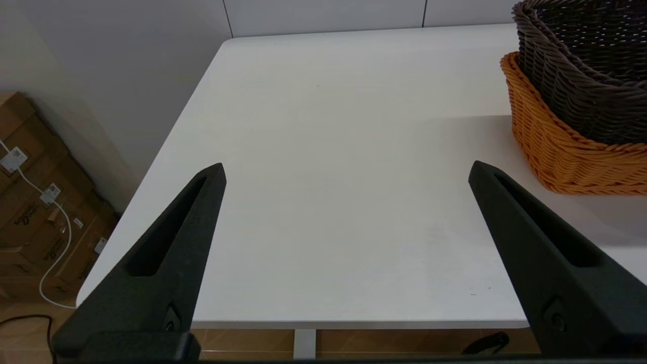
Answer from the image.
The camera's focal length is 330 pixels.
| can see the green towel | 0 |
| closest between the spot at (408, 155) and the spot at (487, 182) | the spot at (487, 182) |
